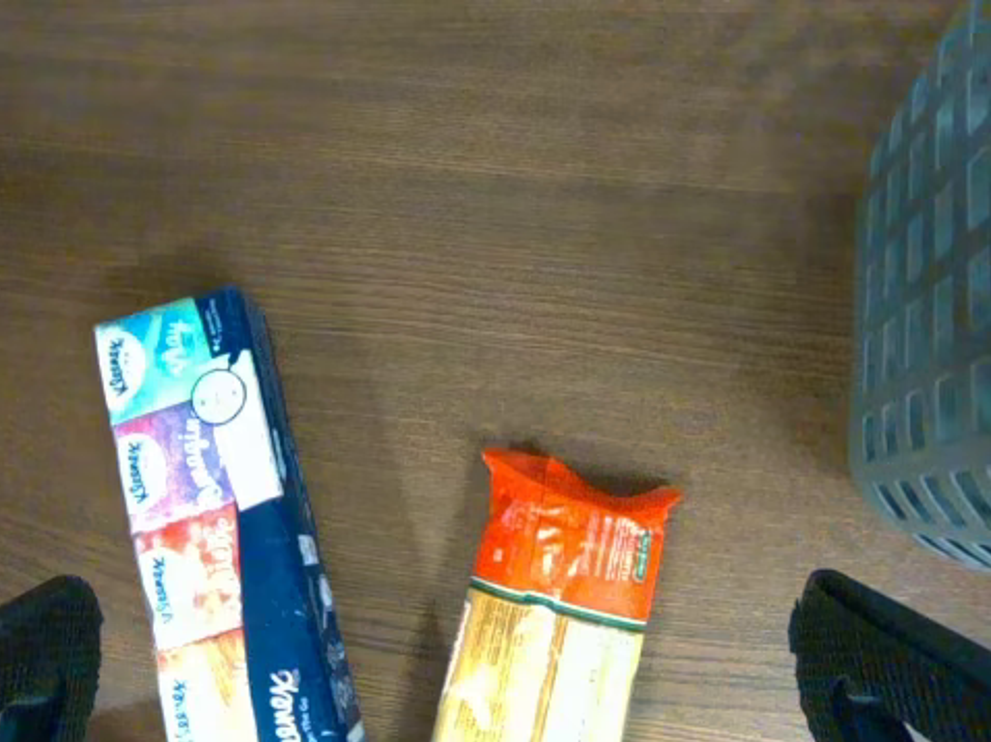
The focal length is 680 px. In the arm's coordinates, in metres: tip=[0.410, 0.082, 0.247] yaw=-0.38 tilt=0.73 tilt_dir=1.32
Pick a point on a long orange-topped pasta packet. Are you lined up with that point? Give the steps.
Long orange-topped pasta packet: pixel (544, 660)
Spot straight below the gripper: (515, 573)
Offset right in the picture ~ 0.013 m
Offset up in the picture ~ -0.037 m
Picture right, in the arm's axes = (cos(yaw), sin(yaw)) = (cos(-0.38), sin(-0.38)) = (0.929, -0.371)
Picture up, in the arm's axes = (-sin(yaw), cos(yaw)) = (0.371, 0.929)
Move = offset right * picture right + offset up * picture up = 0.013 * (0.929, -0.371) + (-0.037) * (0.371, 0.929) = (-0.002, -0.039) m
Target = tip + move = (0.410, 0.082) + (-0.002, -0.039) = (0.408, 0.043) m
Length of the move = sqrt((-0.002)**2 + (-0.039)**2) = 0.039 m
Lined up (within 0.02 m)? 0.039 >= 0.02, so no
